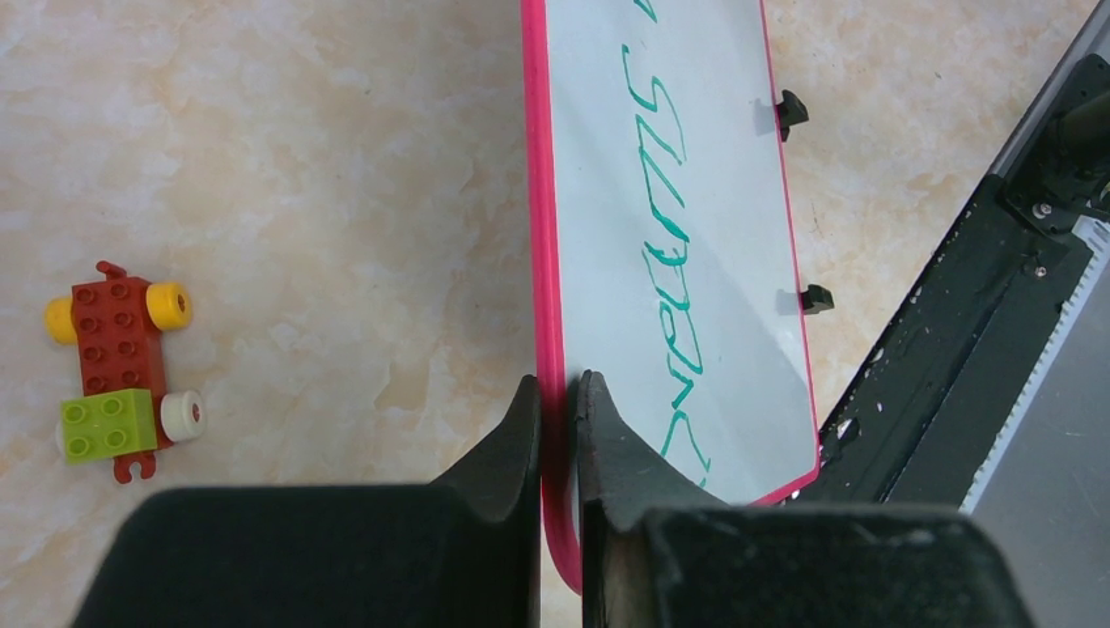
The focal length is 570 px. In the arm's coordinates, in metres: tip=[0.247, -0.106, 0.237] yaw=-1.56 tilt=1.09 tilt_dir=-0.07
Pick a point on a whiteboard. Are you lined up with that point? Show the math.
Whiteboard: at (668, 313)
Where the gripper would land if lowered straight down: (507, 415)
Gap right in the image ~ 0.042 m
Gap up in the image ~ 0.030 m
Image right, in the arm's axes = (cos(yaw), sin(yaw)) = (cos(-1.56), sin(-1.56)) = (0.011, -1.000)
Image up, in the arm's axes = (-sin(yaw), cos(yaw)) = (1.000, 0.011)
Move = gap right * image right + gap up * image up = 0.042 * (0.011, -1.000) + 0.030 * (1.000, 0.011) = (0.030, -0.042) m
New position = tip + move = (0.247, -0.106) + (0.030, -0.042) = (0.277, -0.148) m
Length of the move = sqrt(0.030**2 + (-0.042)**2) = 0.052 m
Lined up (within 0.02 m)? 0.052 >= 0.02, so no
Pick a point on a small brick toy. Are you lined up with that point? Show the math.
Small brick toy: at (128, 419)
Where the gripper would land if lowered straight down: (507, 415)
Gap right in the image ~ -0.194 m
Gap up in the image ~ -0.007 m
Image right, in the arm's axes = (cos(yaw), sin(yaw)) = (cos(-1.56), sin(-1.56)) = (0.011, -1.000)
Image up, in the arm's axes = (-sin(yaw), cos(yaw)) = (1.000, 0.011)
Move = gap right * image right + gap up * image up = -0.194 * (0.011, -1.000) + (-0.007) * (1.000, 0.011) = (-0.009, 0.194) m
New position = tip + move = (0.247, -0.106) + (-0.009, 0.194) = (0.238, 0.088) m
Length of the move = sqrt((-0.009)**2 + 0.194**2) = 0.194 m
Lined up (within 0.02 m)? 0.194 >= 0.02, so no
